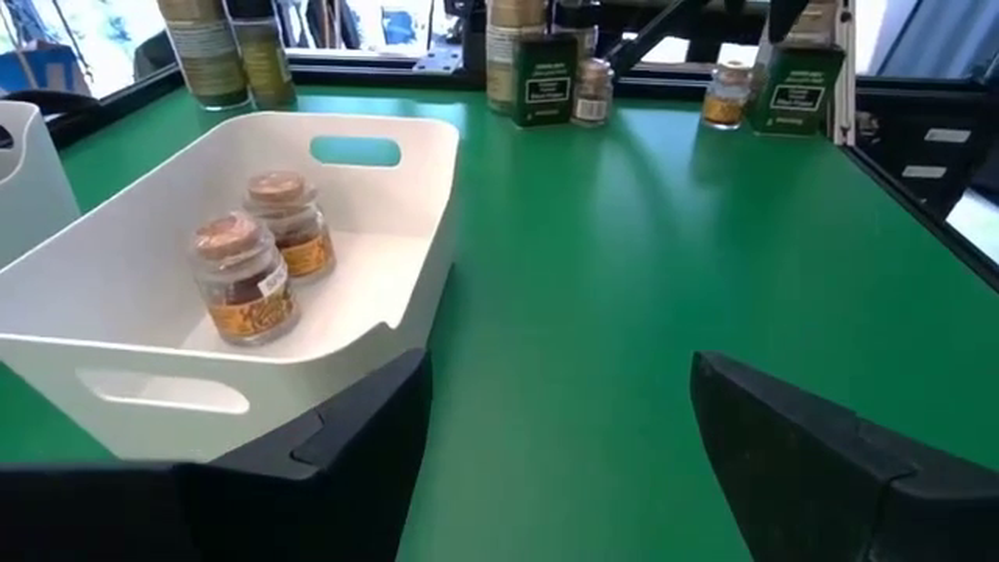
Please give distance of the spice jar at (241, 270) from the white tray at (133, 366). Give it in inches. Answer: approx. 3.3 in
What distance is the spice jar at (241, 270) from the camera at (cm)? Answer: approx. 23.2 cm
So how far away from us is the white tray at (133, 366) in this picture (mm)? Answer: approx. 154 mm
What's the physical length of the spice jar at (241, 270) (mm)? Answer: approx. 64 mm
